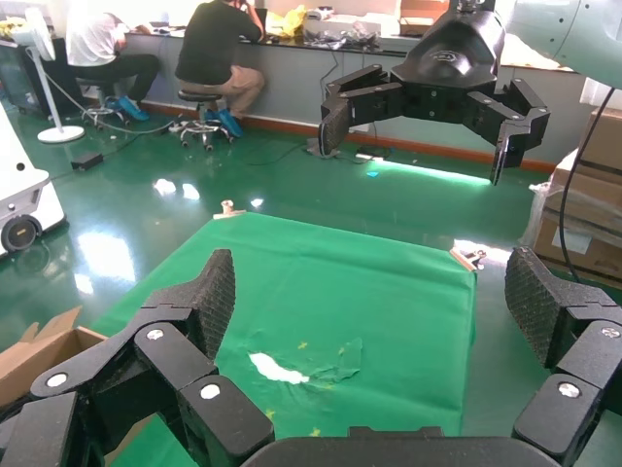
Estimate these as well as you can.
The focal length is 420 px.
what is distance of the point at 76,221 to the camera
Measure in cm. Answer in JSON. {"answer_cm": 249.9}
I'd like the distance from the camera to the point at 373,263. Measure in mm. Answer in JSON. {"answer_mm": 834}
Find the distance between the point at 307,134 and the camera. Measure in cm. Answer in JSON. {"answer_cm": 359.3}
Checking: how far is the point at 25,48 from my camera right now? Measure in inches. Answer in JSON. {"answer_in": 144.1}
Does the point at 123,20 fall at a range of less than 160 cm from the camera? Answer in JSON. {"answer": false}
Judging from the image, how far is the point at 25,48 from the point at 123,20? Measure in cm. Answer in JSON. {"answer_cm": 80.1}
